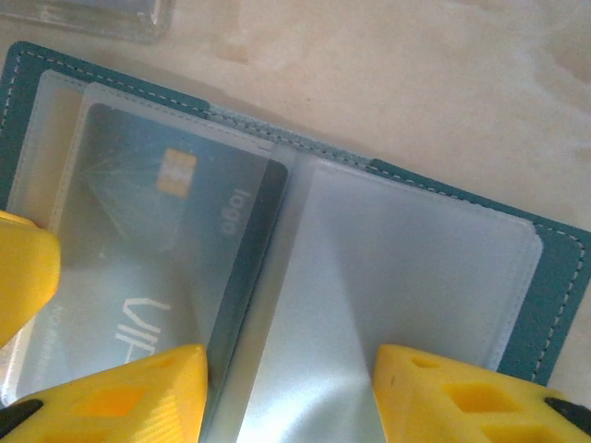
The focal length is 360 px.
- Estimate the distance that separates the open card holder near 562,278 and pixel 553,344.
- 1.7cm
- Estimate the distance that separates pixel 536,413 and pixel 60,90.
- 12.7cm
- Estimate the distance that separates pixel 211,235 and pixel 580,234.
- 9.0cm
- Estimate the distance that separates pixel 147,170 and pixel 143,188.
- 0.5cm
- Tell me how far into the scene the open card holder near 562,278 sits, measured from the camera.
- 8.8cm
